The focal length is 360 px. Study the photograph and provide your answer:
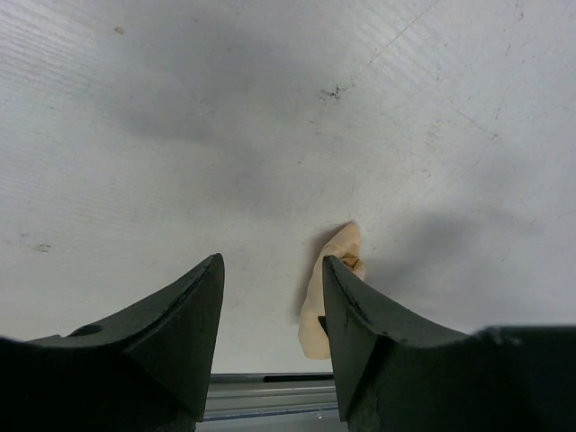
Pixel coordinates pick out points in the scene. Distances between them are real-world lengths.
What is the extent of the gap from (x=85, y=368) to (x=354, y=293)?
0.226 ft

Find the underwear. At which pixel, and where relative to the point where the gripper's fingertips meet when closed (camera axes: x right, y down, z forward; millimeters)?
(314, 309), offset (28, 55, 139)

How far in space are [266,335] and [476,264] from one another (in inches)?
9.01

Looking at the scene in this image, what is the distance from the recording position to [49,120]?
0.524ft

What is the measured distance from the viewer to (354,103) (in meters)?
0.20

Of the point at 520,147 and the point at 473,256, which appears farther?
the point at 473,256

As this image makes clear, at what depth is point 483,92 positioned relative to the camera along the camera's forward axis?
0.732 feet

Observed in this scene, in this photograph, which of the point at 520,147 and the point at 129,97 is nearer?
the point at 129,97

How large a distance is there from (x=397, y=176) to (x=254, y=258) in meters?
0.12

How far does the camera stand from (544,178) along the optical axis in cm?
30.3

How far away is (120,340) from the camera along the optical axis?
62 mm

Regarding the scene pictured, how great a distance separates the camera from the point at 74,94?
156mm

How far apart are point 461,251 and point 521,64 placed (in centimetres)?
18.0

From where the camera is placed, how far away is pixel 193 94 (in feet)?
0.56

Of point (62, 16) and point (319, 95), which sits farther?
point (319, 95)

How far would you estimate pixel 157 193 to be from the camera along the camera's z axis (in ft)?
0.66

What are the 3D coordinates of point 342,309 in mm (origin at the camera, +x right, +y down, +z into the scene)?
(16, 25, 98)

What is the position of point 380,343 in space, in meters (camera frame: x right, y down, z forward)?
(0.016, 0.021, 0.061)
